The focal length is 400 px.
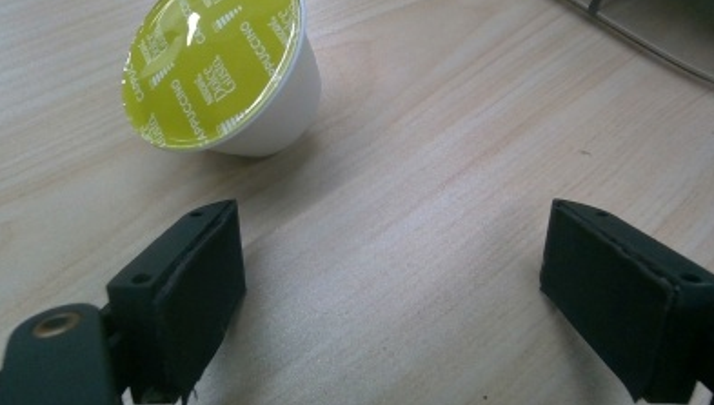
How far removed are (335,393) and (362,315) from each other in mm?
19

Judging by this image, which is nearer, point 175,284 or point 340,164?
point 175,284

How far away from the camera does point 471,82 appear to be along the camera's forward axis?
0.141 meters

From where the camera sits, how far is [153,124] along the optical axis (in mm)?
100

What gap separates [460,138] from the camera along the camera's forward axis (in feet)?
0.424

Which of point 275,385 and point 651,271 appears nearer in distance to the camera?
point 651,271

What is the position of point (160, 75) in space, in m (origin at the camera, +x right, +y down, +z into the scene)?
(-0.051, -0.033, 0.102)

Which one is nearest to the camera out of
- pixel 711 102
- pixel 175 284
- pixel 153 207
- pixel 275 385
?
pixel 175 284

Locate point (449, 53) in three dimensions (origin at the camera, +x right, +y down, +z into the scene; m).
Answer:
(0.035, -0.056, 0.148)

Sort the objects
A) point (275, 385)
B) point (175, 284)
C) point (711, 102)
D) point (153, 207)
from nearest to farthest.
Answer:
point (175, 284) → point (275, 385) → point (153, 207) → point (711, 102)

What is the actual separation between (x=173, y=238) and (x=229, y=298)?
2.0 centimetres

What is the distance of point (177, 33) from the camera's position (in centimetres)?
10.4

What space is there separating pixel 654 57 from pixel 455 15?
76 millimetres

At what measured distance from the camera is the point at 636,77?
0.143 meters

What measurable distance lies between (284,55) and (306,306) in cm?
6.3

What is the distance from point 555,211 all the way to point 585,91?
7.6 cm

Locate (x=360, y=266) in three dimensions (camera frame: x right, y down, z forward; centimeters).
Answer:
(0.1, 1.7, 10.9)

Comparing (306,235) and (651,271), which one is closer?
(651,271)

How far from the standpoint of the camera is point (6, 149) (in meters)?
0.126

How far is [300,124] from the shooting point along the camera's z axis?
0.365ft

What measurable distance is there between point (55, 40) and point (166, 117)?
0.095m

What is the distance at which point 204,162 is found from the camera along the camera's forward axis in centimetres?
12.4

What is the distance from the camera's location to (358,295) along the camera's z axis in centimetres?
10.5
